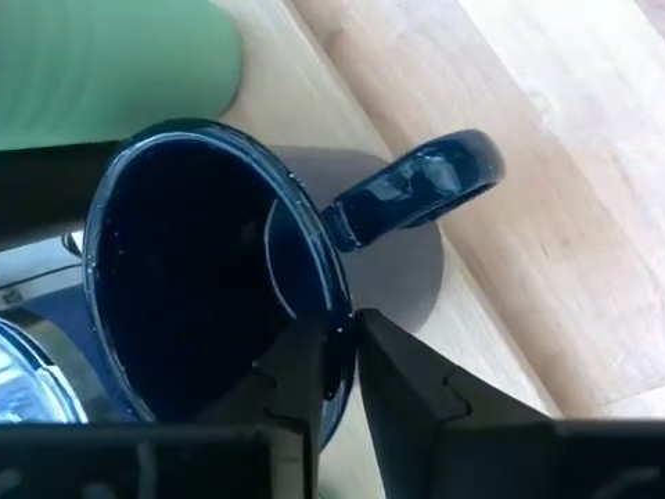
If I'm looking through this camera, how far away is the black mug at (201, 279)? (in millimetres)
156 mm
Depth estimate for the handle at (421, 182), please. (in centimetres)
10.6 cm
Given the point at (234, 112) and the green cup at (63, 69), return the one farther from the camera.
The point at (234, 112)
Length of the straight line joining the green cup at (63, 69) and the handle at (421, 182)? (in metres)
0.100 m
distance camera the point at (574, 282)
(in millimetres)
201 mm
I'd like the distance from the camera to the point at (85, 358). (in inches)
5.4 in
